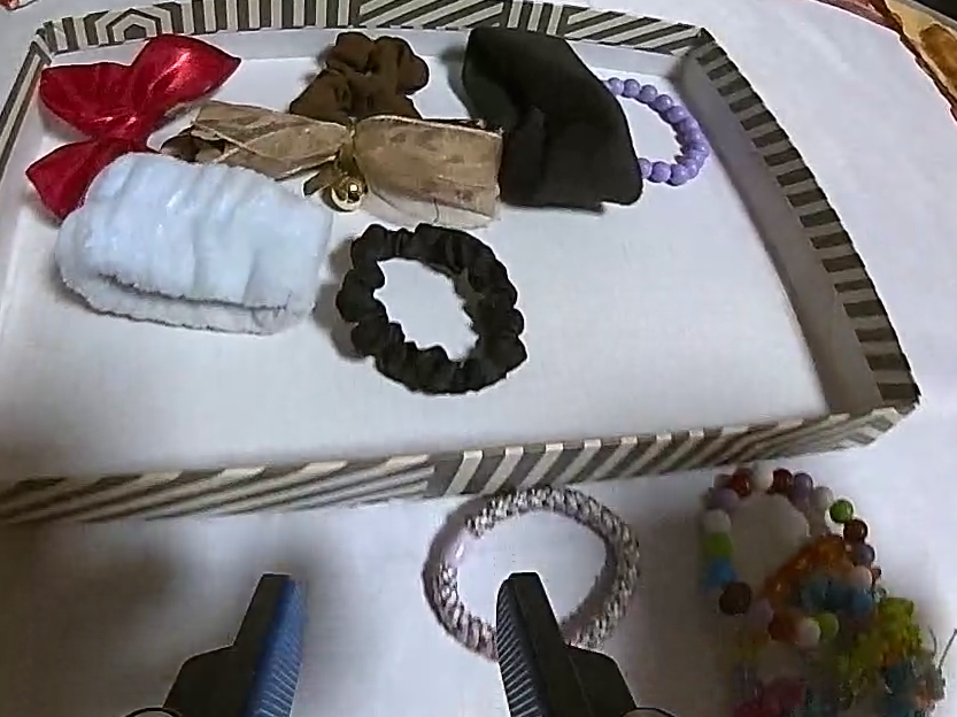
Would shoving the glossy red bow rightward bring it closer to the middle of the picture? yes
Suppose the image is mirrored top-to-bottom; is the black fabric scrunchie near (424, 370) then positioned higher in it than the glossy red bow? yes
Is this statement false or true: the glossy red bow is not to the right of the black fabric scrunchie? true
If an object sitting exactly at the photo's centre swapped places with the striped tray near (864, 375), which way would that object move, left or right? right
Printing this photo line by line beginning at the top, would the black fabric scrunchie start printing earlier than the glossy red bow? no
